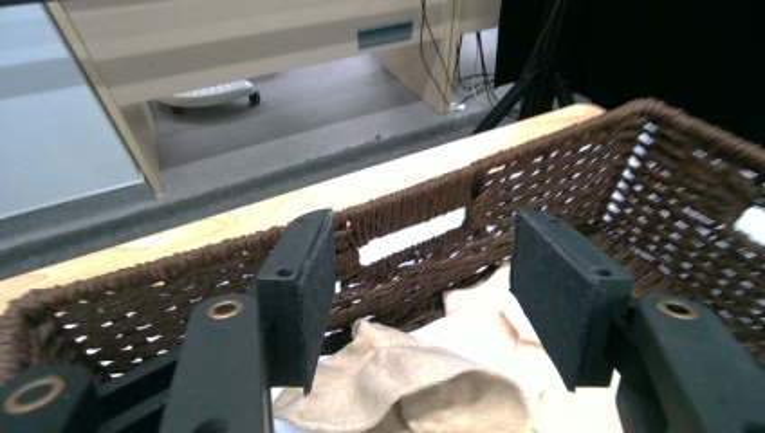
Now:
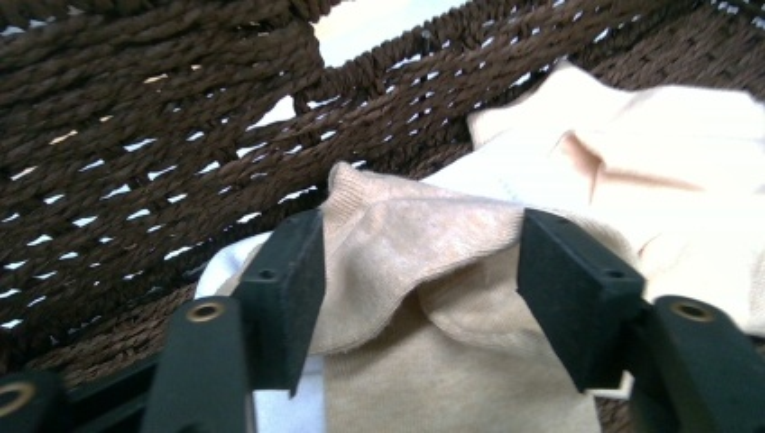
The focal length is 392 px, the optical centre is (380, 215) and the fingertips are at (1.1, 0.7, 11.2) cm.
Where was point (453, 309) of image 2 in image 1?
[421, 419]
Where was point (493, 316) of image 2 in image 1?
[443, 425]
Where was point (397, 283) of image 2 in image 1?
[390, 396]
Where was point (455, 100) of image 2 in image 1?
[435, 283]
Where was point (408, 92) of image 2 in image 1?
[405, 280]
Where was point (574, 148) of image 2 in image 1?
[504, 322]
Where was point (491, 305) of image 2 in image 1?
[442, 418]
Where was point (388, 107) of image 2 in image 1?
[393, 288]
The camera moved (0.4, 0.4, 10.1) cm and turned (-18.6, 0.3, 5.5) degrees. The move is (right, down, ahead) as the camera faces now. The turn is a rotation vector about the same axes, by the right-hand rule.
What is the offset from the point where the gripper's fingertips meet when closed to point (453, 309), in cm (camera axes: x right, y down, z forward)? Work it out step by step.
Match in image 1: (421, 419)
Lens distortion: small, but the point shifts too little to triangulate reliably
Depth by eye ≈ 10.6 cm
Right of the camera = (x − centre x) × depth ÷ focal length = (453 − 380) × 10.6 ÷ 392 = 2.0 cm
Down from the camera = (y − centre y) × depth ÷ focal length = (309 − 215) × 10.6 ÷ 392 = 2.5 cm
Offset = (right, down, depth) − fingertips = (2.0, 2.5, 10.6) − (1.1, 0.7, 11.2) = (0.9, 1.8, -0.6) cm
Would the fingertips close on that exact spot? maybe
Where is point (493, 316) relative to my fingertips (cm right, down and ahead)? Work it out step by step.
Match in image 1: (443, 425)
Lens distortion: small
With the camera's turn undone = (443, 425) rotated by (18.6, -0.3, -5.5) degrees = (446, 275)
Parallax in x = 446 − 493 = -47 px
Pixels from centre = 446 − 380 = 66 px
Depth = (focal length × move right − pixels from centre × move ahead) ÷ parallax = (392 × 0.4 − 66 × 10.1) ÷ (-47) = (156.8 − 666.6) ÷ (-47) = -509.8 ÷ (-47) = 10.8 cm
Right of the camera = (x − centre x) × depth ÷ focal length = (493 − 380) × 10.8 ÷ 392 = 3.1 cm
Down from the camera = (y − centre y) × depth ÷ focal length = (316 − 215) × 10.8 ÷ 392 = 2.8 cm
Offset = (right, down, depth) − fingertips = (3.1, 2.8, 10.8) − (1.1, 0.7, 11.2) = (2.0, 2.1, -0.4) cm
Would the fingertips close on that exact spot? no
